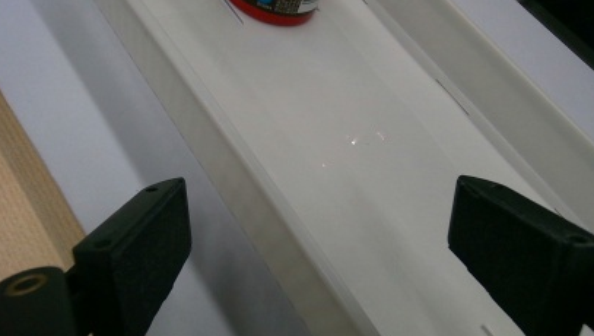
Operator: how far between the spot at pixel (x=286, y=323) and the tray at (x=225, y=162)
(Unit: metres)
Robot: 0.066 m
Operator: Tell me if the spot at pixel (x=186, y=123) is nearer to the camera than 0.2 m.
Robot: Yes
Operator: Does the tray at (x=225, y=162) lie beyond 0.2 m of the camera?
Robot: No
